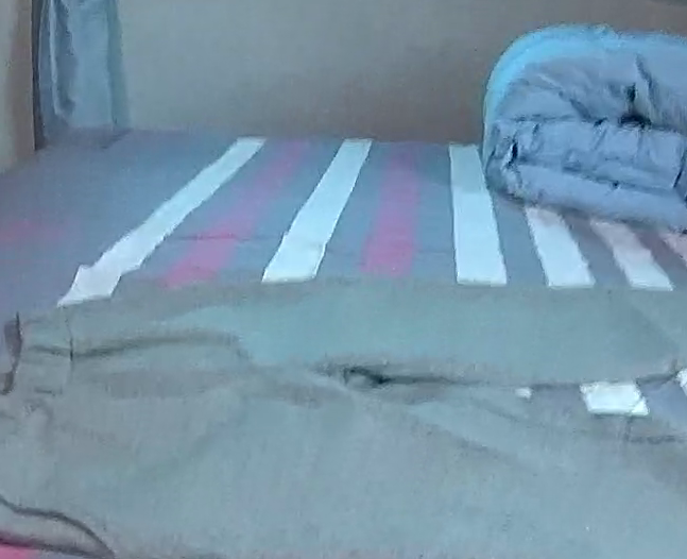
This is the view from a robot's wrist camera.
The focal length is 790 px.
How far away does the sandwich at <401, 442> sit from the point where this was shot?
I can't answer that: there isn't a sandwich in the photo.
Guess how far the pants at <376, 429> is from the lens.
around 52.4 centimeters
Please determine whether point <97, 256> is closer to the camera than point <531, 16>. (Y/N)
Y
Assess if point <122, 66> is at a larger distance from the camera than point <388, 164>. (Y/N)
Y
